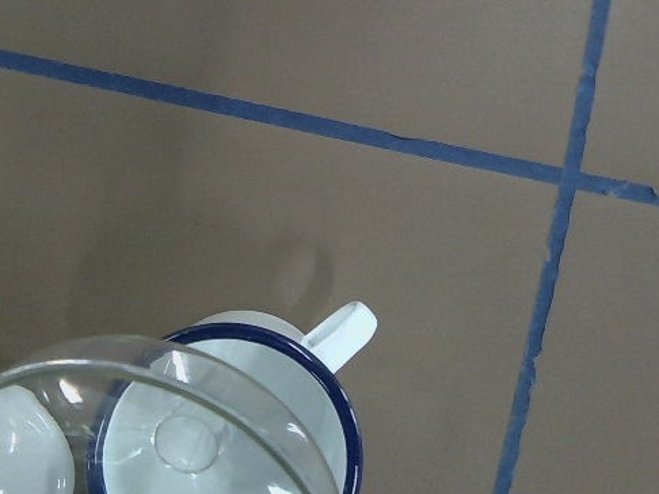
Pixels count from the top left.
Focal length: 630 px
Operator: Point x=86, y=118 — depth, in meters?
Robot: 0.340
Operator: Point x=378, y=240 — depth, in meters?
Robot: 0.351
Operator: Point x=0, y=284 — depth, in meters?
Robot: 0.340
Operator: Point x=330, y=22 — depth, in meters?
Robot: 0.346
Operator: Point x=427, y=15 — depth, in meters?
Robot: 0.348
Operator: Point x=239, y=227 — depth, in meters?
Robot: 0.346
